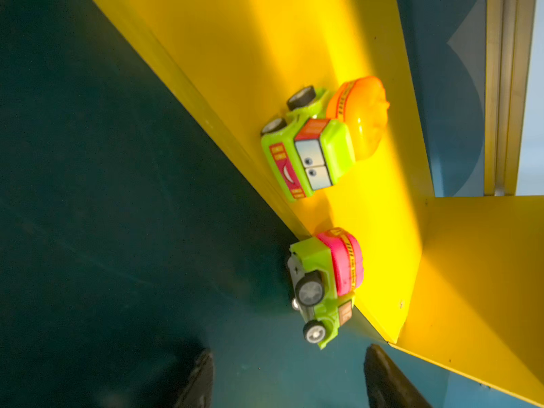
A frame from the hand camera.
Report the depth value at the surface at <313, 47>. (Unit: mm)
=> 117 millimeters
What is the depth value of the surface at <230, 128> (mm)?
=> 88 millimeters
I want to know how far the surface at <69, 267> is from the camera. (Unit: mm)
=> 67 millimeters
